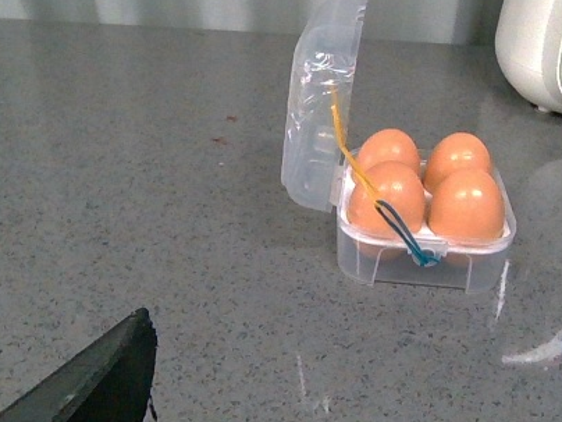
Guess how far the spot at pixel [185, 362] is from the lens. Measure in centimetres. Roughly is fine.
26
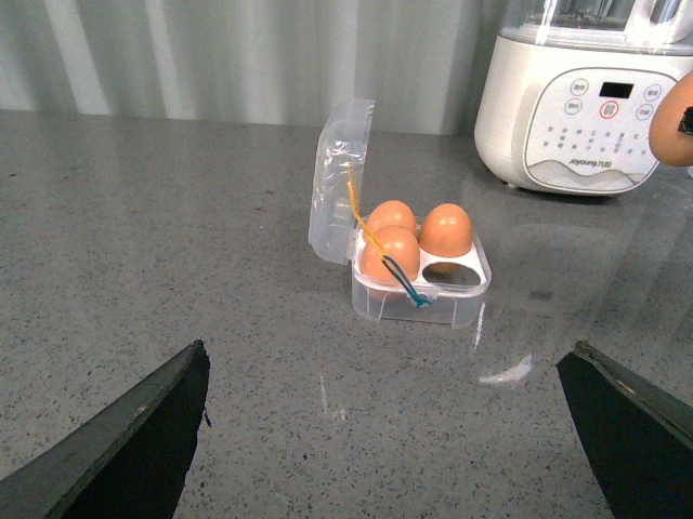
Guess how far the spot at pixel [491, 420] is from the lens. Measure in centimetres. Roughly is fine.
25
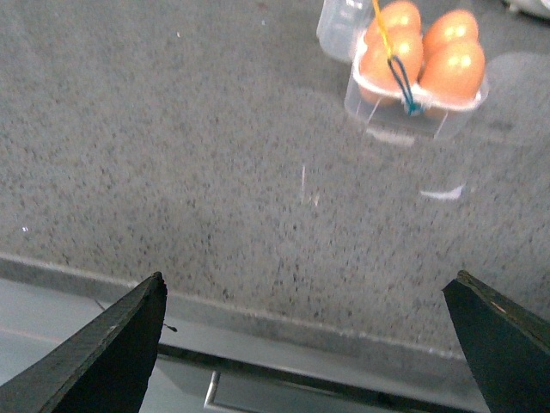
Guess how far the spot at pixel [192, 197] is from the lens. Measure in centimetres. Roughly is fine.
21
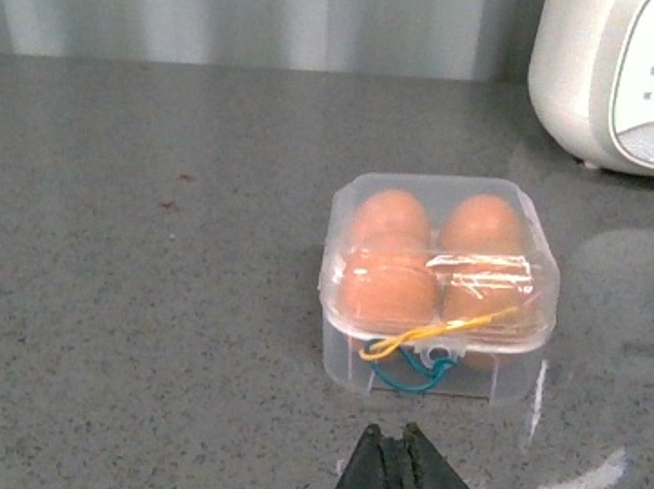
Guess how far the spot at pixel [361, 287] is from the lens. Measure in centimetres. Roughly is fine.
30
